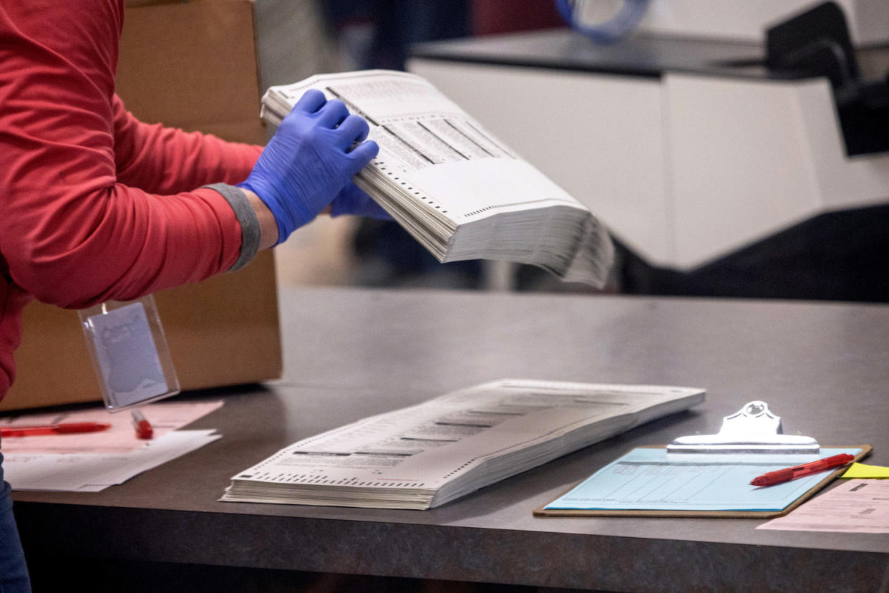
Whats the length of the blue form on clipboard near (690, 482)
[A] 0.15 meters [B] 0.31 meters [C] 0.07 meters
[B]
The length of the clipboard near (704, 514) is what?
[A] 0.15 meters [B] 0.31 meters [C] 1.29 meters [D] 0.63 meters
[B]
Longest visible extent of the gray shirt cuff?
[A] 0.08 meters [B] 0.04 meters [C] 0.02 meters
[A]
